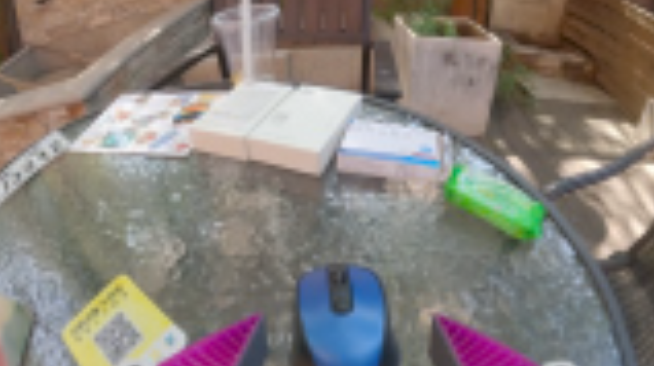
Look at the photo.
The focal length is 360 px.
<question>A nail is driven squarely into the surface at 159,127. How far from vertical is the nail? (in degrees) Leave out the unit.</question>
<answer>0</answer>
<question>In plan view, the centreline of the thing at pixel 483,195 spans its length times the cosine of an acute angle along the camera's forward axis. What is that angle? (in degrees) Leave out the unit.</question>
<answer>45</answer>
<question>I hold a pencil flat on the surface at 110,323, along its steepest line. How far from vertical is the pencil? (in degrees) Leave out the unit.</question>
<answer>89</answer>
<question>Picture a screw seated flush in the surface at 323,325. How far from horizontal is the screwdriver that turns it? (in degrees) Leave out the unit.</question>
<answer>84</answer>
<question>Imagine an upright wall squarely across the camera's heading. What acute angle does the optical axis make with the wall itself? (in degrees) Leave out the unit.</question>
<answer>49</answer>
